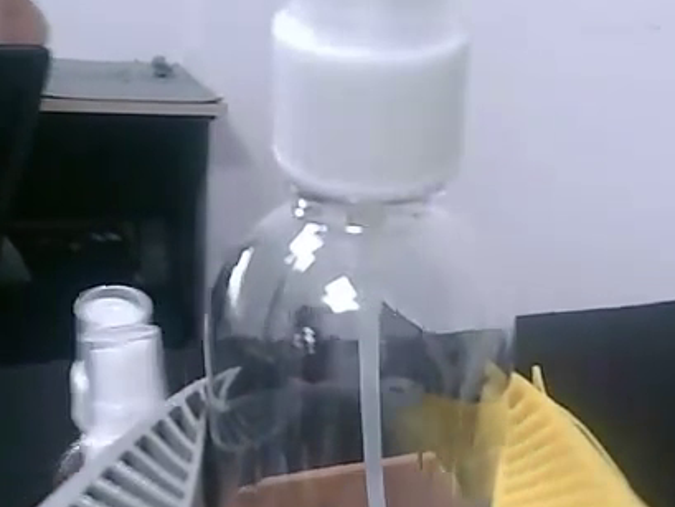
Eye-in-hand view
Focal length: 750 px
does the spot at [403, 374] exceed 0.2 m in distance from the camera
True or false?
false
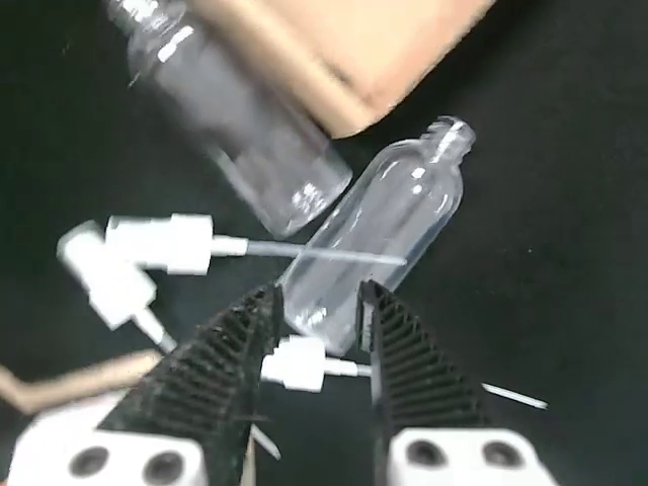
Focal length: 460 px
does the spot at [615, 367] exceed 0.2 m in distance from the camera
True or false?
true
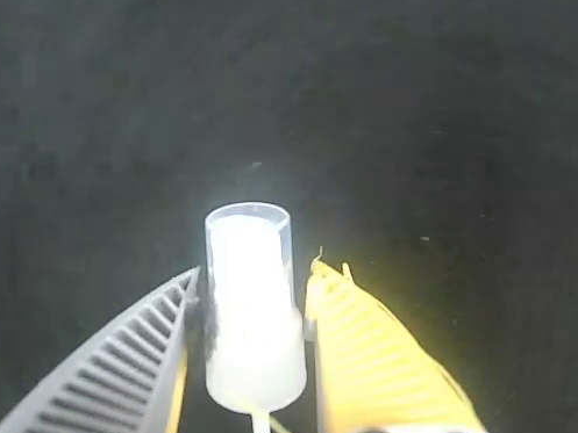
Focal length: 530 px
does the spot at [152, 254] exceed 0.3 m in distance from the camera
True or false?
false
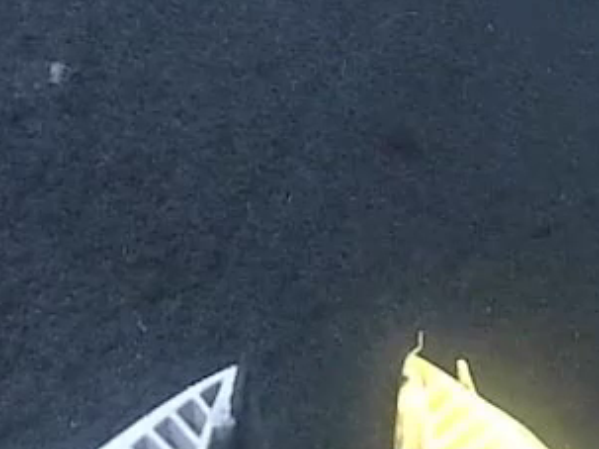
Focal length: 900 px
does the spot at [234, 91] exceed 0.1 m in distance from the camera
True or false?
true
